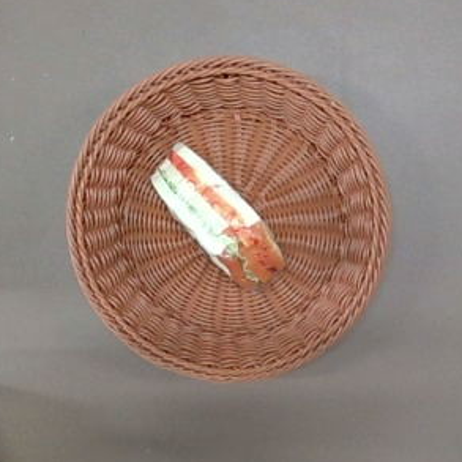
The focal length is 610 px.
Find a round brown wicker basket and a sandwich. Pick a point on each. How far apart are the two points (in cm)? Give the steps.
Round brown wicker basket: pixel (120, 292), depth ≈ 58.9 cm
Sandwich: pixel (216, 215), depth ≈ 50.2 cm
Gap in the image plane ≈ 12.0 cm
Depth gap = 58.9 − 50.2 = 8.7 cm
Distance = √(gap in the image plane² + depth gap²) = √(12.0² + 8.7²) = 14.8 cm
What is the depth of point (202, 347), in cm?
59.8
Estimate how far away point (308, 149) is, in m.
0.585
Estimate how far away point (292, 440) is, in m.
0.654
